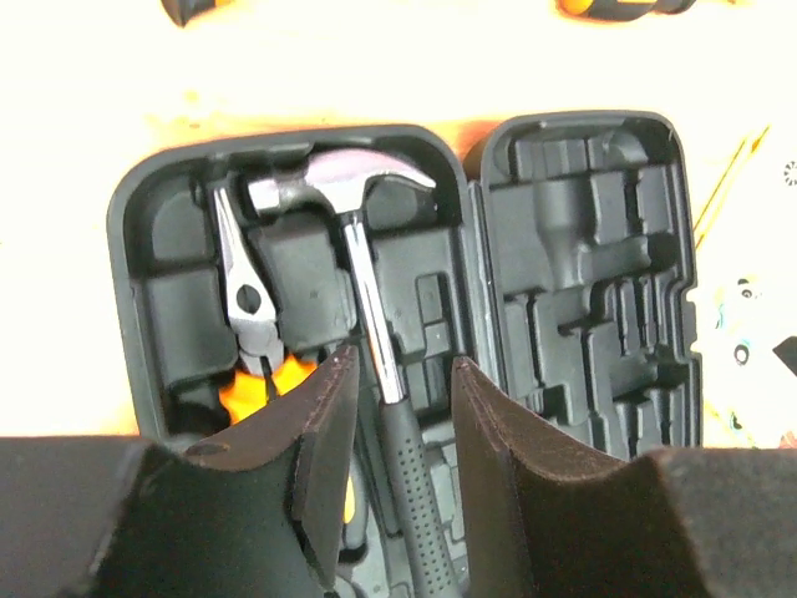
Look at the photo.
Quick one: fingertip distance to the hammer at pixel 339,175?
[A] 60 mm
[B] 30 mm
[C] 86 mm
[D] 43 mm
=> [C]
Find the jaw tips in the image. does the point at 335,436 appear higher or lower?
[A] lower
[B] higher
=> [A]
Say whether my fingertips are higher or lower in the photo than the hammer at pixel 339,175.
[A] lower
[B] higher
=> [A]
